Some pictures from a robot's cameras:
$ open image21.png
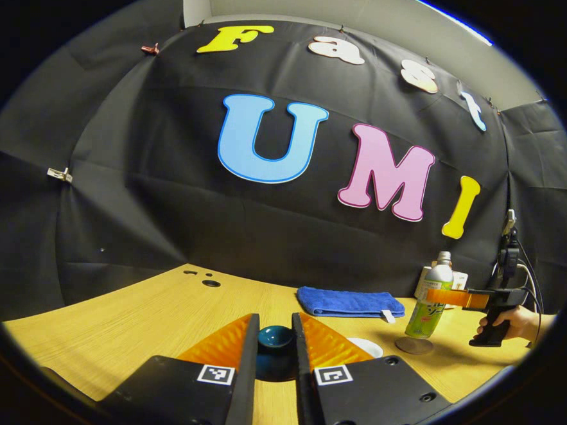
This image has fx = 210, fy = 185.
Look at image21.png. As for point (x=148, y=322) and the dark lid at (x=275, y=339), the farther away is point (x=148, y=322).
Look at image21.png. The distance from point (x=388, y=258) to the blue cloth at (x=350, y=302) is 23.9 centimeters.
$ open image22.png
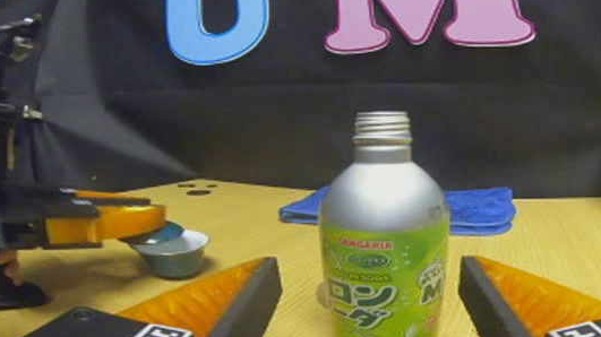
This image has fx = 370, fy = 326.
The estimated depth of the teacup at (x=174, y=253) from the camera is 33.6 centimeters.
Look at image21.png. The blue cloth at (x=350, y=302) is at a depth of 50.6 centimeters.
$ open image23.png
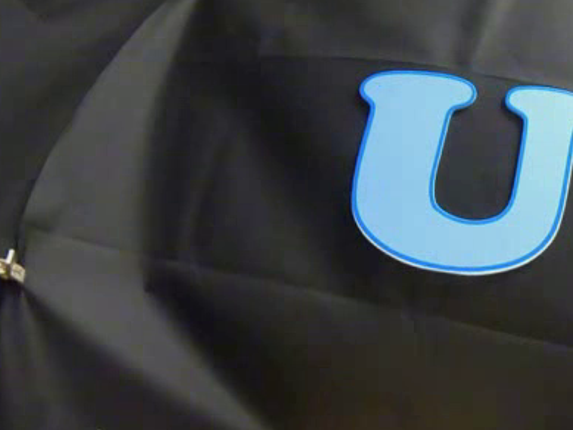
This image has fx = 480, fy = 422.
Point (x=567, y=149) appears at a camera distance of 55.1 centimeters.
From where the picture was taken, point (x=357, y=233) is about 62.4 centimeters away.
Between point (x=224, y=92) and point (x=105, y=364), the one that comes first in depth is point (x=105, y=364).
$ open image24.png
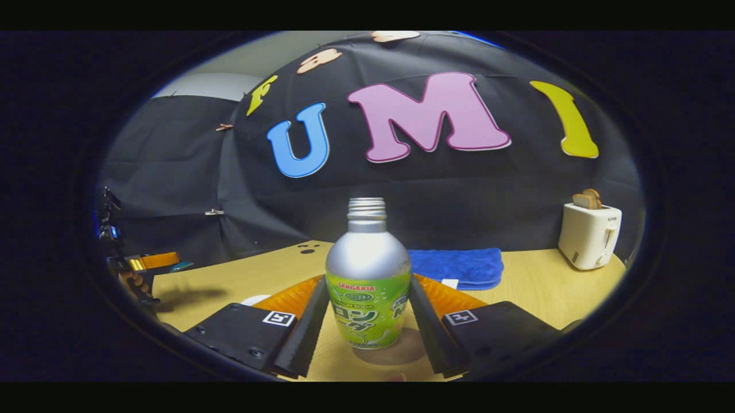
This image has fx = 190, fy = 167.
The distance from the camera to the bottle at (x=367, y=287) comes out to 10.8 centimeters.
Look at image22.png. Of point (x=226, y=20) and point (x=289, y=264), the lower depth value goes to point (x=289, y=264).
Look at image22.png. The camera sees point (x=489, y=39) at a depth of 47.4 centimeters.
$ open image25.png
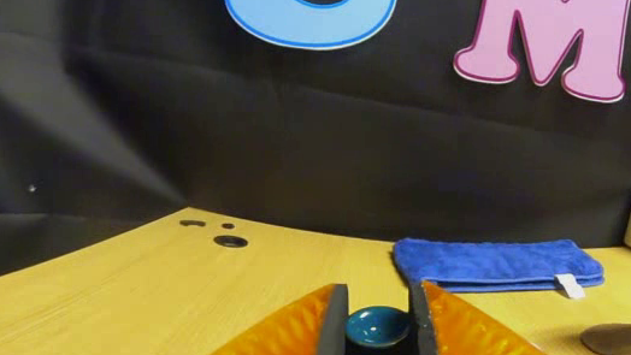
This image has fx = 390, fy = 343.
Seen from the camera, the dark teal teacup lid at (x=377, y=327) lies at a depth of 12.6 centimeters.
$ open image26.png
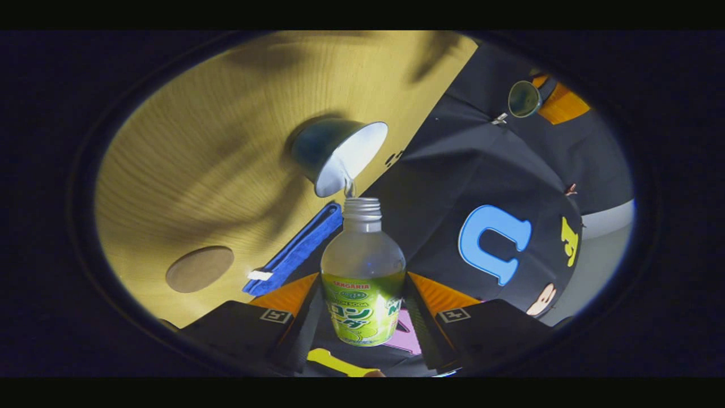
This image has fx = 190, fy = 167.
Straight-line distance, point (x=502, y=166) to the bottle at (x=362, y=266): 54.4 centimeters.
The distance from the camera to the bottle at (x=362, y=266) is 11.1 centimeters.
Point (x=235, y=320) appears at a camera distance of 5.6 centimeters.
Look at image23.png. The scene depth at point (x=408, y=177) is 61.3 centimeters.
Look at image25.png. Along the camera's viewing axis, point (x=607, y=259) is 56.0 centimeters out.
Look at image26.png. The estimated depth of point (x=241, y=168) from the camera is 10.1 centimeters.
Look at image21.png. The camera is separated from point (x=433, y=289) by 27.4 centimeters.
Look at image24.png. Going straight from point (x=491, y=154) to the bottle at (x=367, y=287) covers 39.8 centimeters.
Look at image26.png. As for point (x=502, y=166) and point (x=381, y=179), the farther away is point (x=381, y=179).
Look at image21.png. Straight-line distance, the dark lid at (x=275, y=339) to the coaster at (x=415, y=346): 37.0 centimeters.
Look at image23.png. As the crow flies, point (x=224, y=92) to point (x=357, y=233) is 35.6 centimeters.
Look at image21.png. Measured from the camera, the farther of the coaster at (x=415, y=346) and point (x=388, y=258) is point (x=388, y=258).
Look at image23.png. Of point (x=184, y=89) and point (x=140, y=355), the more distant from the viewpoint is point (x=184, y=89).
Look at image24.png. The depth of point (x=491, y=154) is 32.3 centimeters.
